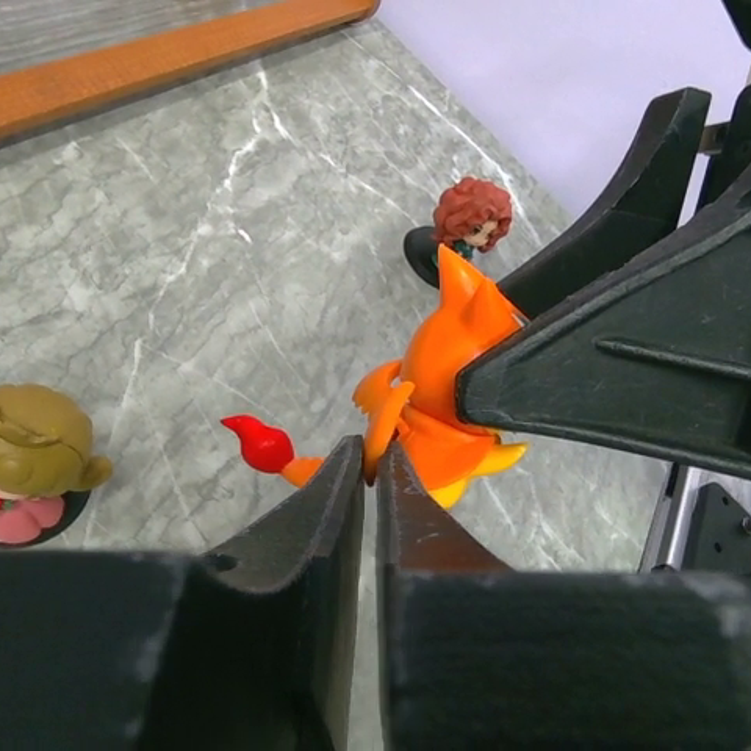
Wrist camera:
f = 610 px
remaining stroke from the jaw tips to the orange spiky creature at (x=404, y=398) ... 15 mm
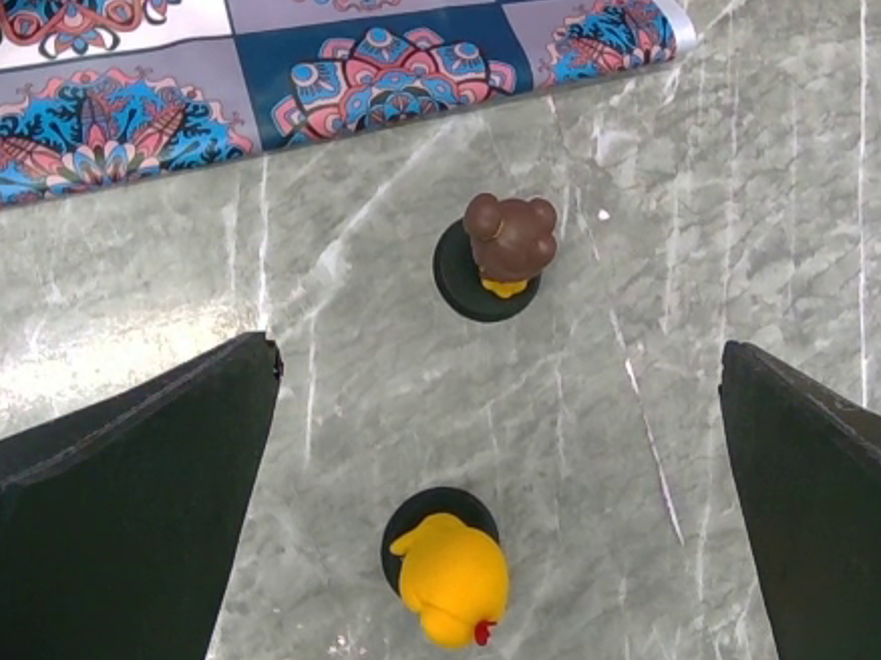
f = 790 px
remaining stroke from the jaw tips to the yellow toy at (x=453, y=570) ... 5 mm
